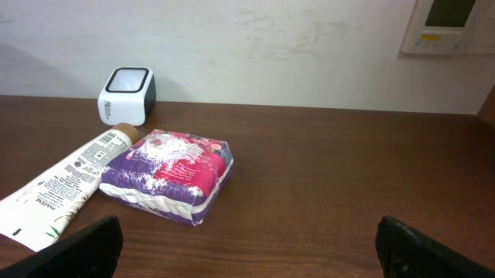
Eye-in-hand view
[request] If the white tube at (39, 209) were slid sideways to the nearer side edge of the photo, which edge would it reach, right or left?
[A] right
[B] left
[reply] B
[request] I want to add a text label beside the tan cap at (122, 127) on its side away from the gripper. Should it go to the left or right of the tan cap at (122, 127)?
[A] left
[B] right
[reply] A
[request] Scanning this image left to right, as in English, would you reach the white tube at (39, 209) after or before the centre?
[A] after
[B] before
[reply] B
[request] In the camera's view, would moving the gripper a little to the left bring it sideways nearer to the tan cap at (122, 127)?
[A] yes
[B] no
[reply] A
